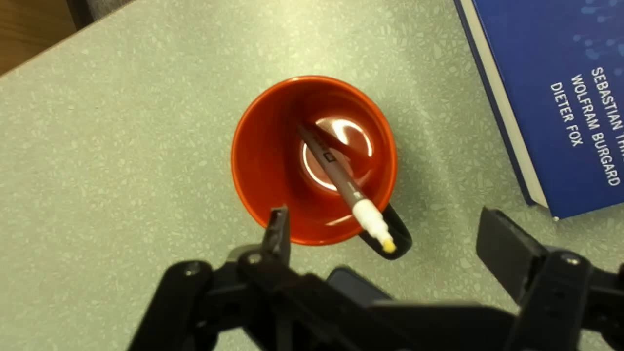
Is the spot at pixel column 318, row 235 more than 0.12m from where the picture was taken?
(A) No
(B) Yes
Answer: B
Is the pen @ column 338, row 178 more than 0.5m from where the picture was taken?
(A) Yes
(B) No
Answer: B
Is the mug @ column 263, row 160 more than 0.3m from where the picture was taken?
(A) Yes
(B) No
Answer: B
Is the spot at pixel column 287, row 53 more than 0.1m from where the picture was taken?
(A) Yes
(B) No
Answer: A
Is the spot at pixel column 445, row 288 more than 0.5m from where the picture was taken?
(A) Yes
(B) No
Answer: B
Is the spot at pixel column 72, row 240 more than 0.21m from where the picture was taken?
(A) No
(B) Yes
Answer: B
